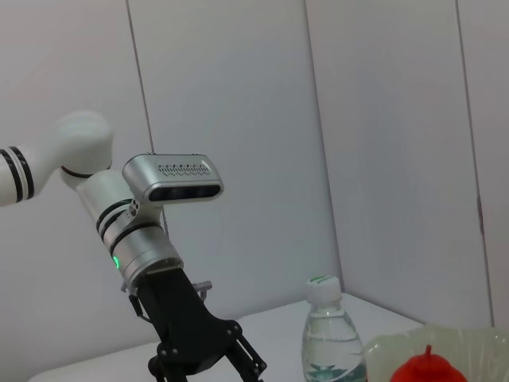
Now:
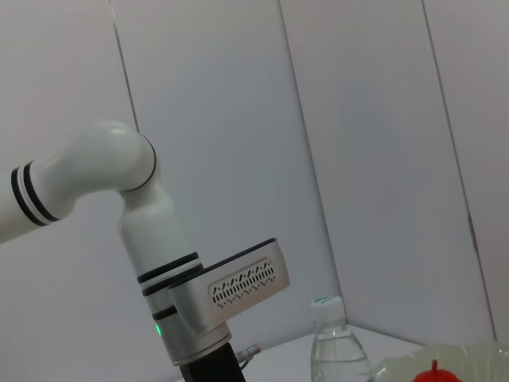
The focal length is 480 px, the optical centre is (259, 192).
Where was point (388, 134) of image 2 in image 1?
[403, 106]
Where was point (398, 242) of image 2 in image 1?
[402, 217]
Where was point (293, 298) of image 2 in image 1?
[292, 265]
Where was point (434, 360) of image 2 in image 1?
[428, 346]
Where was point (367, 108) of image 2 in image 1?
[383, 76]
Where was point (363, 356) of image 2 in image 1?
[356, 337]
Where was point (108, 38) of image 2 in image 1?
out of view
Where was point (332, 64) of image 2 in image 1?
[351, 27]
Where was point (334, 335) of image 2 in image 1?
[328, 314]
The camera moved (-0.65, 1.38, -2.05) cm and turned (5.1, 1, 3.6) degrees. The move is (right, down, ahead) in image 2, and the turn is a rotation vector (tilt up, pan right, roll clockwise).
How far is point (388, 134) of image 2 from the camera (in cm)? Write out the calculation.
Match in image 1: (403, 106)
Lens distortion: small
Corrected for the turn = (403, 106) rotated by (-5.1, -1, -3.6) degrees = (388, 141)
Parallax in y = 141 − 134 = 7 px, too small to triangulate
Depth by eye ≈ 76.8 cm
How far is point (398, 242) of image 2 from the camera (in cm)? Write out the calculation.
Match in image 1: (402, 217)
Lens distortion: small
Corrected for the turn = (402, 217) rotated by (-5.1, -1, -3.6) degrees = (397, 251)
Parallax in y = 251 − 242 = 9 px, too small to triangulate
Depth by eye ≈ 80.3 cm
